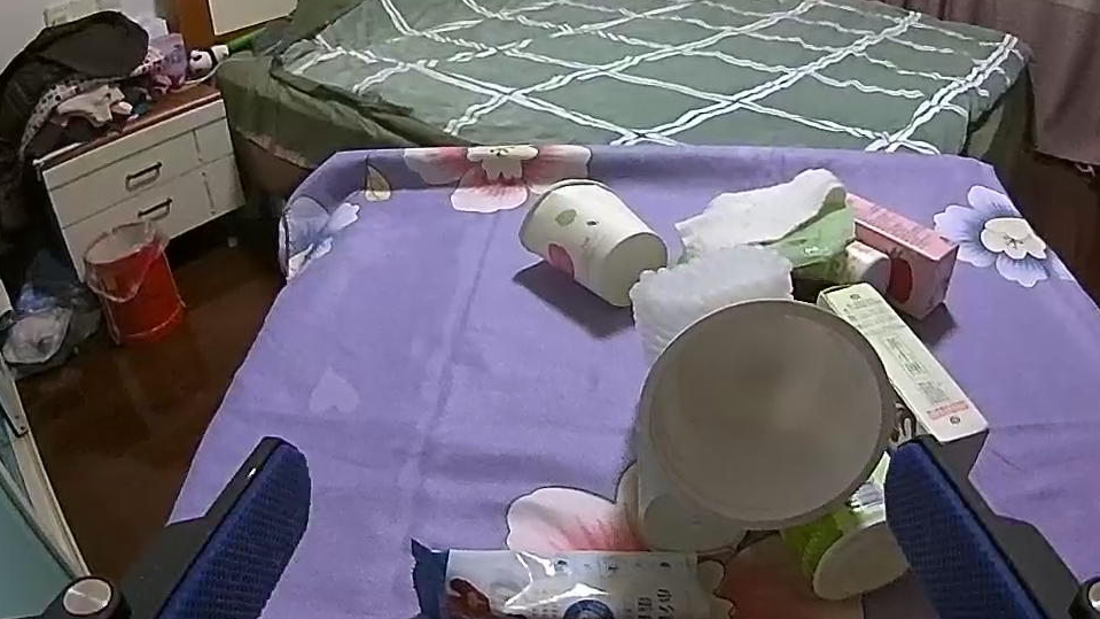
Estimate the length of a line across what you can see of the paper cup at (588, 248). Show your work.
Real size ≈ 6.3 cm
Edges: (569, 277), (621, 201)
Size in the image = √((621 - 569)² + (277 - 201)²) = 92 px
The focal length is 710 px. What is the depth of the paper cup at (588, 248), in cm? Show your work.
Distance = focal length × real size / size in the image = 710 × 6.3 / 92 = 48.6 cm
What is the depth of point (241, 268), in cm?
190.1
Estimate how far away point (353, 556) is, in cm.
29.5
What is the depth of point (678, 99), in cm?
137.0
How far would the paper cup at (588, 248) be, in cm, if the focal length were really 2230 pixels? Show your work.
Distance = focal length × real size / size in the image = 2230 × 6.3 / 92 = 152.7 cm
